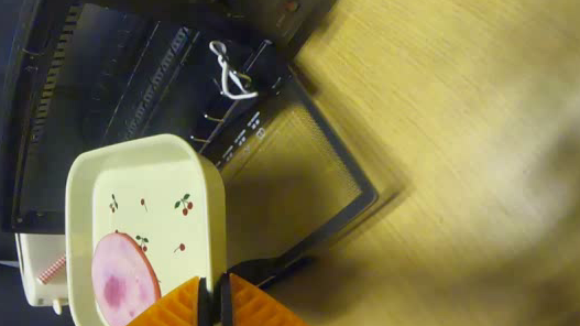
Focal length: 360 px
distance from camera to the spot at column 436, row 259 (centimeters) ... 18
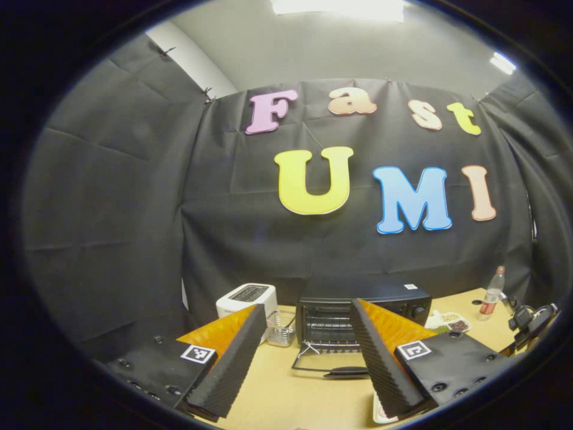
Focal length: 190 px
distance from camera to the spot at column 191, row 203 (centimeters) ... 91
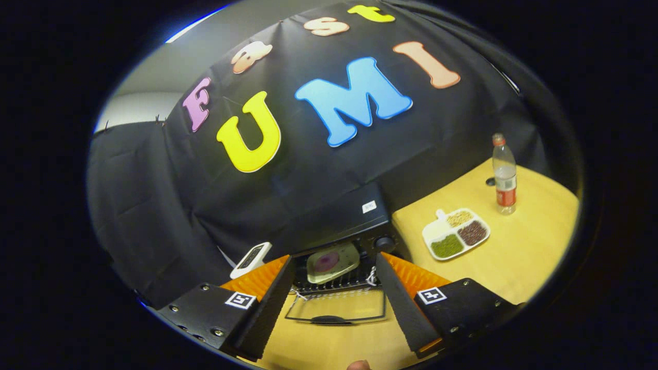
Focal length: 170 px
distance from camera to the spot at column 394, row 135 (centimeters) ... 48
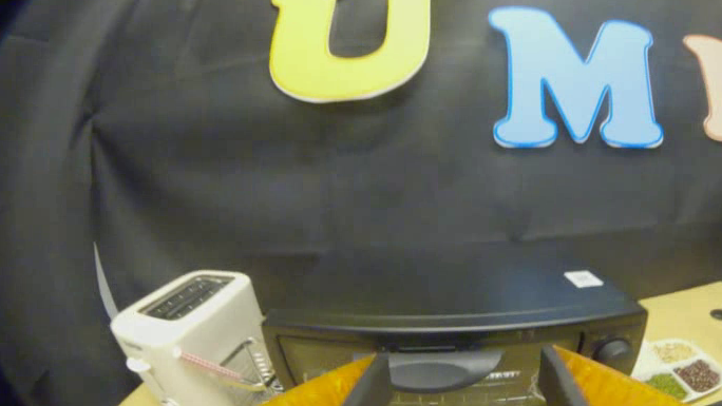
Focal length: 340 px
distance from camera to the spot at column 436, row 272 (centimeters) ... 38
